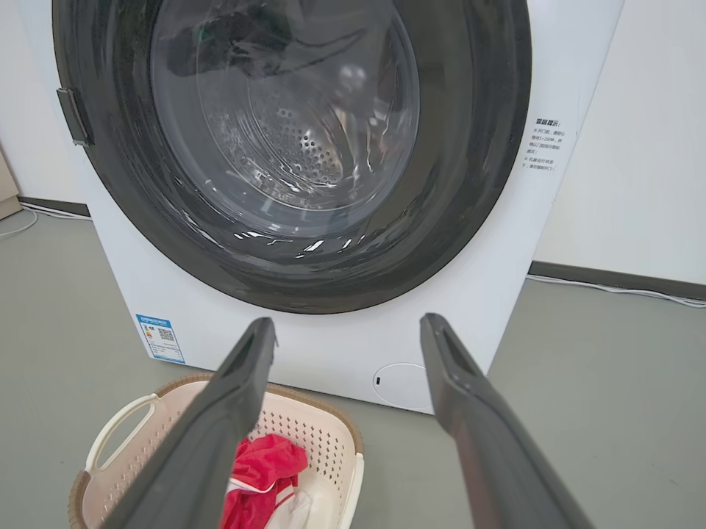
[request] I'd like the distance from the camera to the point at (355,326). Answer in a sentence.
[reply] It's about 0.534 metres away.
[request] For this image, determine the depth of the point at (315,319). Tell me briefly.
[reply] Roughly 0.540 metres from the viewpoint.
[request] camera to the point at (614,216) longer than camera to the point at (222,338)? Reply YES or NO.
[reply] YES
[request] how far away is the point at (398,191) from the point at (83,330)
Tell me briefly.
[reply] 0.793 metres
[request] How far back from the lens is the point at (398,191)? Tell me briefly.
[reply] Around 0.408 metres.
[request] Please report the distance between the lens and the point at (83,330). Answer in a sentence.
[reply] Its depth is about 0.782 metres.
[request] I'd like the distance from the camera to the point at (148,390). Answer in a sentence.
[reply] The camera is 0.658 metres from the point at (148,390).
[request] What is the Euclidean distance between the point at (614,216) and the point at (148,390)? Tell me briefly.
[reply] Just about 1.109 metres.
